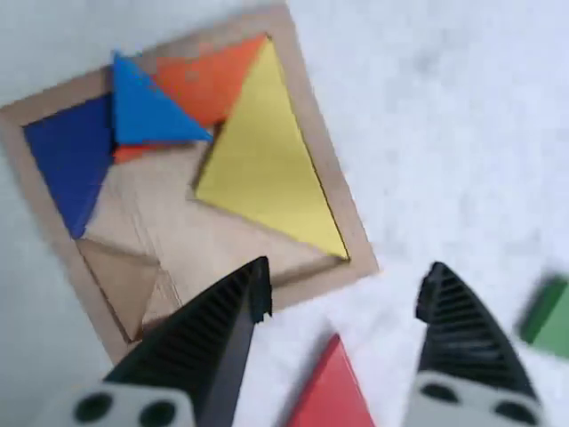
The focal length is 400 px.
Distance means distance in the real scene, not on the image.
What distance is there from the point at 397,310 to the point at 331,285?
3.5 centimetres

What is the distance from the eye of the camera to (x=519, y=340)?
180 millimetres

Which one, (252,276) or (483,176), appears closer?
(252,276)

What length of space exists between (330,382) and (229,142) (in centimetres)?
11.1

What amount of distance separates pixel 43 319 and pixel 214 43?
0.448 feet

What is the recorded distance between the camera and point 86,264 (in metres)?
0.160

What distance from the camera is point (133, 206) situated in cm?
16.5

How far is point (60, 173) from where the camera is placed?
6.07 inches

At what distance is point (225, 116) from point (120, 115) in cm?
3.8

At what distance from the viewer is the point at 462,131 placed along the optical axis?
0.165 meters

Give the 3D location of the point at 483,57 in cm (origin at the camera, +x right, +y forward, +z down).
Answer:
(7.5, 16.1, -6.2)

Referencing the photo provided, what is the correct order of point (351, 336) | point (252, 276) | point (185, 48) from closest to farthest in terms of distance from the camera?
point (252, 276)
point (185, 48)
point (351, 336)

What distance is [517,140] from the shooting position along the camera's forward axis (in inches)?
6.55

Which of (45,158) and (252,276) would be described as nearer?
(252,276)

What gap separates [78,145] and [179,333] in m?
0.097

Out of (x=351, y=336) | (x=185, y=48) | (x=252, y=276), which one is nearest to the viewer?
(x=252, y=276)

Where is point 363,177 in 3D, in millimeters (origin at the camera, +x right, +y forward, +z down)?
(28, 167, -15)

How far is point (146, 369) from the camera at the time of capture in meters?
0.083

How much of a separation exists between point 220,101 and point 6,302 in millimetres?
126

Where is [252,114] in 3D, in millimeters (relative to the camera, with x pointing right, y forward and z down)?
(-16, 152, -38)

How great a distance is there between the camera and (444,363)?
3.31 inches

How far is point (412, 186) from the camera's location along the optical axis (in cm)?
16.8
